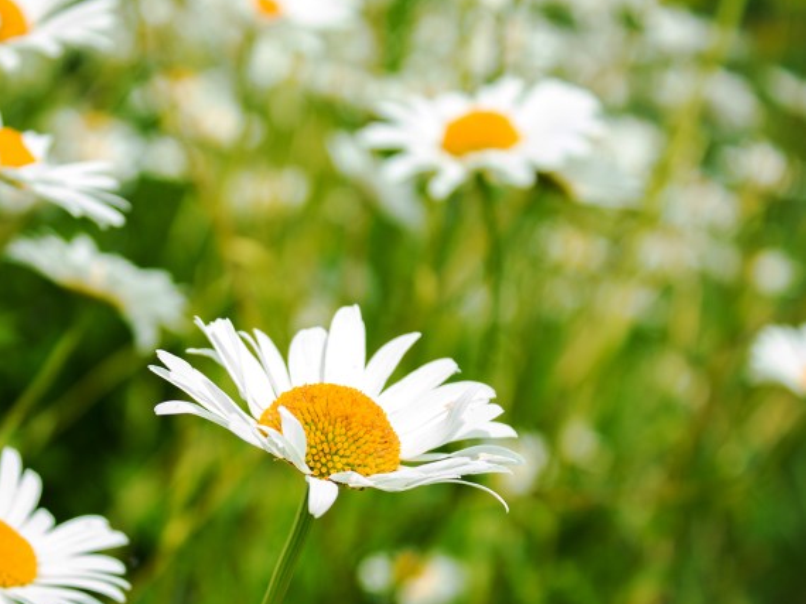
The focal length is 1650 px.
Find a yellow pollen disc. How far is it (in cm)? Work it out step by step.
Pixel: (340, 429)
Edge pixels: (279, 398), (399, 460)
Size in the image = √((399 − 279)² + (460 − 398)²) = 135 px
True size ≈ 1.7 cm
Distance = focal length × true size ÷ size in the image = 1650 × 1.7 ÷ 135 = 20.8 cm
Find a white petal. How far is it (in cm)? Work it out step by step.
Pixel: (345, 348)
Edge pixels: (342, 384), (349, 306)
Size in the image = √((349 − 342)² + (384 − 306)²) = 78 px
True size ≈ 1.1 cm
Distance = focal length × true size ÷ size in the image = 1650 × 1.1 ÷ 78 = 23.3 cm
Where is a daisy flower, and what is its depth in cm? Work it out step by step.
Pixel: (344, 408)
Edge pixels: (152, 368), (519, 459)
Size in the image = √((519 − 152)² + (459 − 368)²) = 378 px
True size ≈ 4.9 cm
Distance = focal length × true size ÷ size in the image = 1650 × 4.9 ÷ 378 = 21.4 cm
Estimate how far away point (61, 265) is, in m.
0.305
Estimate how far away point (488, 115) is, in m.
0.326
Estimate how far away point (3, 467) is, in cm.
23.1
